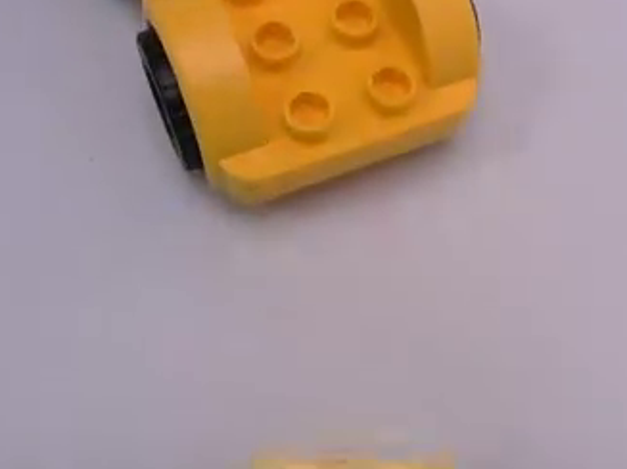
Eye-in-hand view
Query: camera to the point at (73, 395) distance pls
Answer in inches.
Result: 5.4 in
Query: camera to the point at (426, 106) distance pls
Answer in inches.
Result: 5.4 in
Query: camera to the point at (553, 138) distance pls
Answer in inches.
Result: 6.3 in
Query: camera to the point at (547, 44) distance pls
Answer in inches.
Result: 6.7 in
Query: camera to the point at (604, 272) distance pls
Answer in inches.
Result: 5.9 in
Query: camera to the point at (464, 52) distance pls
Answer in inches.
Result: 5.4 in
